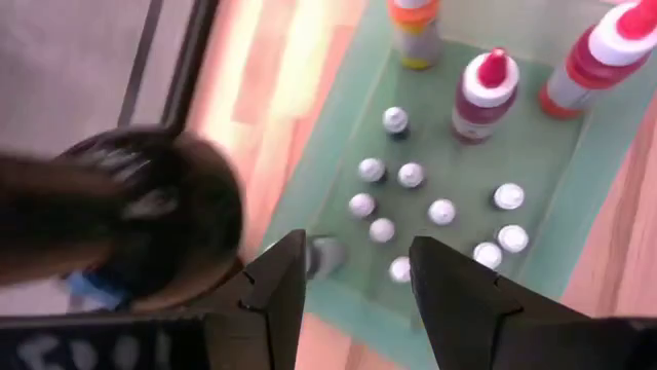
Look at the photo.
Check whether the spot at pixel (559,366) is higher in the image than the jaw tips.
no
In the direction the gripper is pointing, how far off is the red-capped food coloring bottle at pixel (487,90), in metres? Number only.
0.088
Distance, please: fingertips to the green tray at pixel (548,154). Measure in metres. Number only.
0.217
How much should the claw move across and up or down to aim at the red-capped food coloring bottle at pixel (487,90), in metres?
right by 0.073, then up by 0.044
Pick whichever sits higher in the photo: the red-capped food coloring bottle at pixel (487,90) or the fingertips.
the red-capped food coloring bottle at pixel (487,90)
